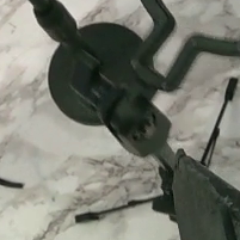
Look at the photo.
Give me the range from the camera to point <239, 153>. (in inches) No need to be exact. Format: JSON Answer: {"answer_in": 17}
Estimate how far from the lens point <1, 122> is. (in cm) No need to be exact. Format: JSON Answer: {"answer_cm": 50}
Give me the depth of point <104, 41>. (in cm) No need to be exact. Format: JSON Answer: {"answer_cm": 48}
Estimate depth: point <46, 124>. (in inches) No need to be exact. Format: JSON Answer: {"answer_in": 19}
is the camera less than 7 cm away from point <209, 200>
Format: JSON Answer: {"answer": false}
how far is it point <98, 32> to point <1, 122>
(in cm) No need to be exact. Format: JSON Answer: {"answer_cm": 14}
